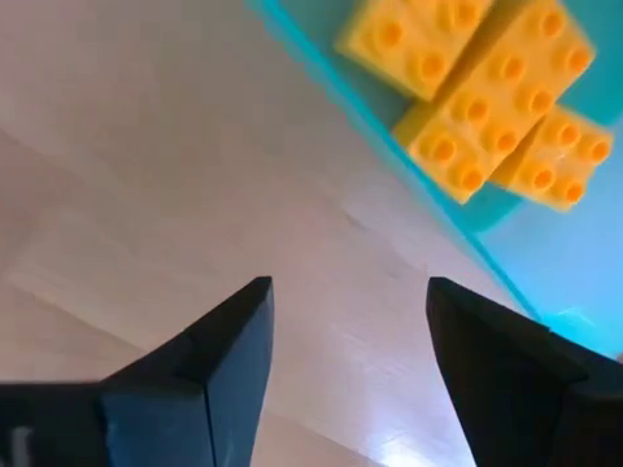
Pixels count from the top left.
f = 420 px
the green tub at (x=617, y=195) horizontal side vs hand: Right
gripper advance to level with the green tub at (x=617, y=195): 9.3 centimetres
